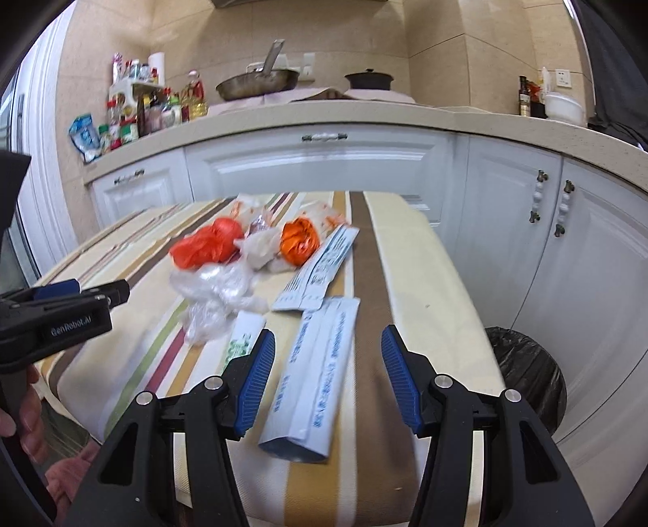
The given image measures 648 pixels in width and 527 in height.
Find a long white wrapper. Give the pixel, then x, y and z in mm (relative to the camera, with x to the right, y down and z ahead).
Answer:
(320, 365), at (-4, 50, 127)

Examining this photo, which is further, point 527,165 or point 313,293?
point 527,165

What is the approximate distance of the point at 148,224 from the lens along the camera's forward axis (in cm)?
44.1

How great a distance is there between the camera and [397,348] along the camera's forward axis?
98mm

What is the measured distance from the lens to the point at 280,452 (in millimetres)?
99

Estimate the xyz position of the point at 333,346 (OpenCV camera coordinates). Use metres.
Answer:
(0.003, 0.043, 0.143)

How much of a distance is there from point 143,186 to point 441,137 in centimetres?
91.4

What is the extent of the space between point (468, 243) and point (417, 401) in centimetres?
76.2

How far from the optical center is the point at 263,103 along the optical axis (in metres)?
0.628

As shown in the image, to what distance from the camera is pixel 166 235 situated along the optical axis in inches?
14.47

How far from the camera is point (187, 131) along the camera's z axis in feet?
1.658

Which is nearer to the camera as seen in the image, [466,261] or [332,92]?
[332,92]

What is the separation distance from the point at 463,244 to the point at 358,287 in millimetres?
660

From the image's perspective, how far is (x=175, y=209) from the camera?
0.526 m

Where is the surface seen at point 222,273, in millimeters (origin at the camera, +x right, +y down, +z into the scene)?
(-85, 1, 190)

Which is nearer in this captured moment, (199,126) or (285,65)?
(199,126)

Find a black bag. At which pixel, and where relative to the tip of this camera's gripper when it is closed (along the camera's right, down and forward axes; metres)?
(527,372), offset (0.430, 0.178, 0.245)

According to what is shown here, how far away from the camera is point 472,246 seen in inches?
26.58

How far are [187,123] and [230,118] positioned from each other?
12.3cm
